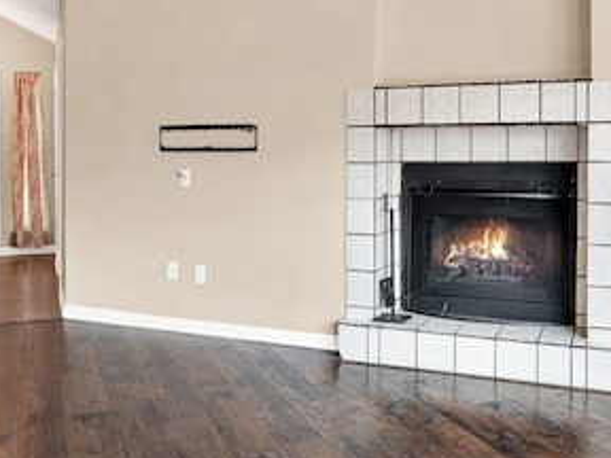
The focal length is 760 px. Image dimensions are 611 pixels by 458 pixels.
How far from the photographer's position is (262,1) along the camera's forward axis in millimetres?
4106

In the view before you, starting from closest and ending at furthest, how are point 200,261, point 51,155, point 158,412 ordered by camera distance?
1. point 158,412
2. point 200,261
3. point 51,155

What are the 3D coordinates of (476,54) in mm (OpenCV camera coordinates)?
(855, -878, 3737)

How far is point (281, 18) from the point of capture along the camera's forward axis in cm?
406

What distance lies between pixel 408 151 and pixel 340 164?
0.36m

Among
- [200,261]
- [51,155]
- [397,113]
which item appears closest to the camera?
[397,113]

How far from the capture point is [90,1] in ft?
15.3

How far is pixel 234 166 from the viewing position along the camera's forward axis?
4.29 metres

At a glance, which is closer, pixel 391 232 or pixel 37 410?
pixel 37 410

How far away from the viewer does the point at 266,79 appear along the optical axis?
415cm

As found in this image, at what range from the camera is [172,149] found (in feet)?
14.7

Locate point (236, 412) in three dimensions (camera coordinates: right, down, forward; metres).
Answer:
(-0.28, 0.74, 3.16)

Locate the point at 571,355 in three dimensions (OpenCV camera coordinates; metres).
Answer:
(1.20, 0.56, 3.44)

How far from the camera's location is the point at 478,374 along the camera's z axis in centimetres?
362

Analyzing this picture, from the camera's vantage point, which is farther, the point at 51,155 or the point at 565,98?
the point at 51,155

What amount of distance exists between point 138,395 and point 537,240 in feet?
6.68

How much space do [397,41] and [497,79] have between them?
1.87ft

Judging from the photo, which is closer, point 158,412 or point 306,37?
point 158,412

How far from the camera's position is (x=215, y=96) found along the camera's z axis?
170 inches

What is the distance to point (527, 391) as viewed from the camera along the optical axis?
11.2 ft

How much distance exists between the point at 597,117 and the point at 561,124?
19 centimetres

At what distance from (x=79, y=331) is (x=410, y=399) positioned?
2186 mm

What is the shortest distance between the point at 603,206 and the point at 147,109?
2617 millimetres
